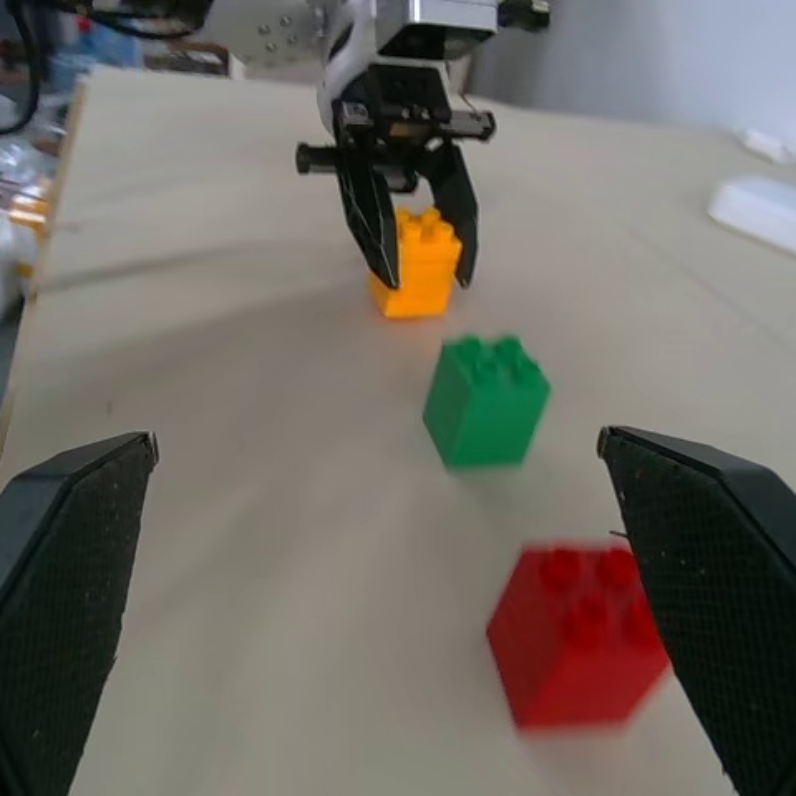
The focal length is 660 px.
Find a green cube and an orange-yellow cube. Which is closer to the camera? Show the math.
Green cube: at (485, 400), depth ≈ 22.4 cm
Orange-yellow cube: at (415, 262), depth ≈ 30.6 cm
Compare the depths: 22.4 < 30.6
Closer: green cube
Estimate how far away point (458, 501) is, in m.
0.229
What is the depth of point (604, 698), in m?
0.157
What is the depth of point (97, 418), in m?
0.239
